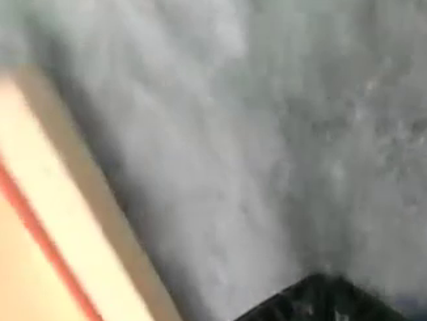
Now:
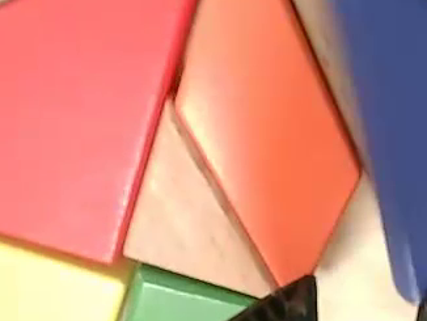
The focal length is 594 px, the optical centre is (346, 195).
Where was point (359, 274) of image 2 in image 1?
out of view
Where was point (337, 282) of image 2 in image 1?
out of view
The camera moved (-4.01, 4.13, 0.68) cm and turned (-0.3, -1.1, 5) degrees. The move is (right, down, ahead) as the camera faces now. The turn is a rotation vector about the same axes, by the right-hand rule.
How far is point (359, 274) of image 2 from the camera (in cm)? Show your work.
Match in image 1: out of view, so can't triangulate
Depth ≈ 13.1 cm
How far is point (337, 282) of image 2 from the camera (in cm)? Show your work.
Match in image 1: out of view, so can't triangulate
Depth ≈ 13.2 cm
